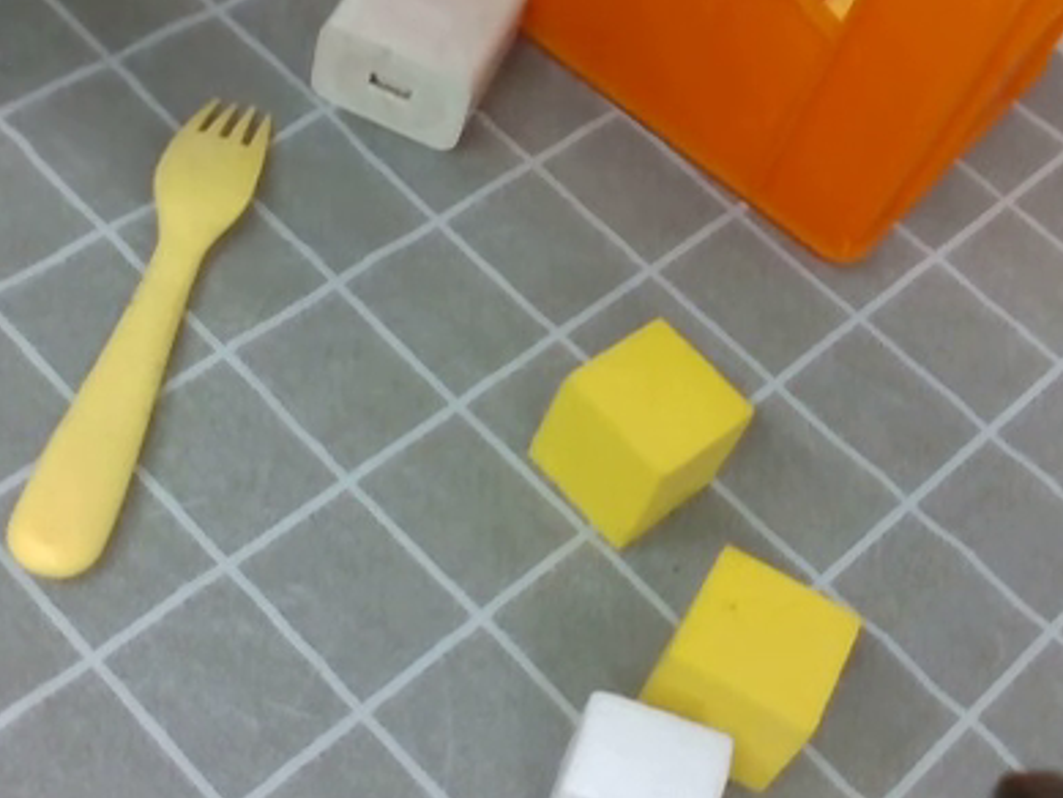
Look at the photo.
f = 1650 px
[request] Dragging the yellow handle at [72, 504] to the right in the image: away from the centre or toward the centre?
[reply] toward the centre
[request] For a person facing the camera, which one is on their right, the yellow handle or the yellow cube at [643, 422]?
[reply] the yellow handle
